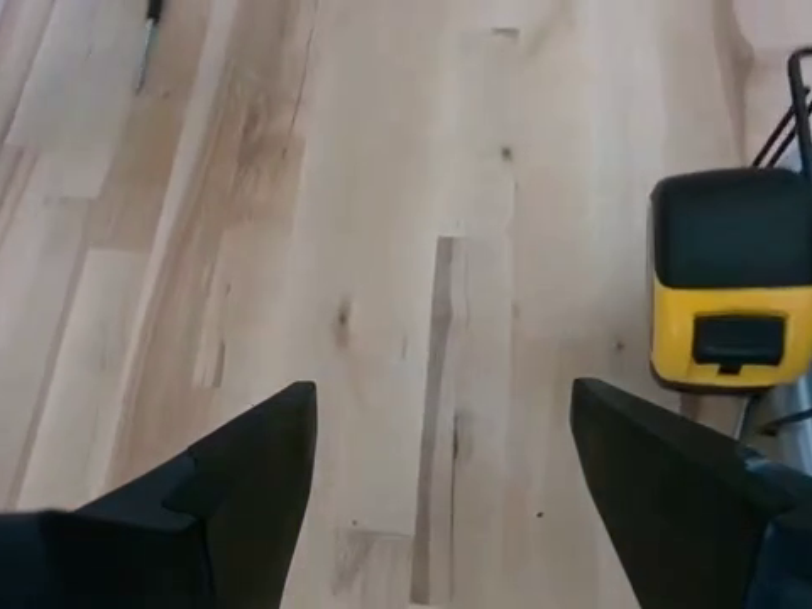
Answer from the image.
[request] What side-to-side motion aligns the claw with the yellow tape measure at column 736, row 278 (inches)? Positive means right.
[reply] +3.8
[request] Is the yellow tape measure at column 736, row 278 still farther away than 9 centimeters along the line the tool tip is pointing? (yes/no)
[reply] No
